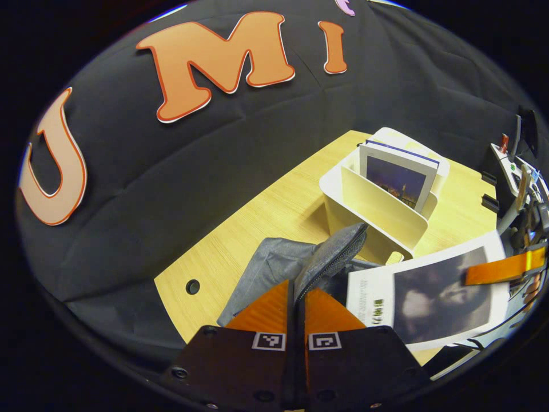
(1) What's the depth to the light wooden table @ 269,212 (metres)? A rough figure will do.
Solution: About 0.60 metres
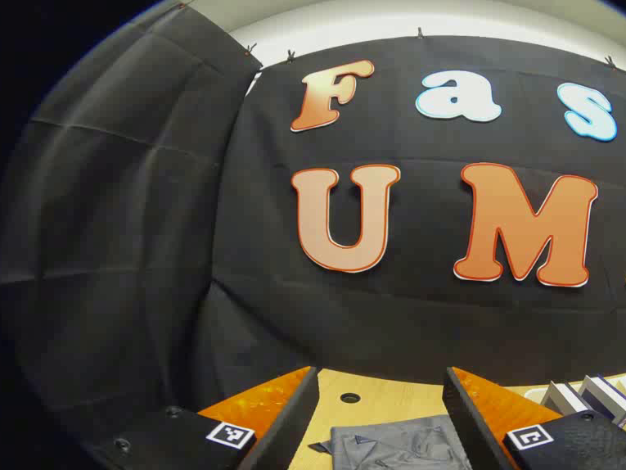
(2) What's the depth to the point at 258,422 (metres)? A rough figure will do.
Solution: About 0.08 metres
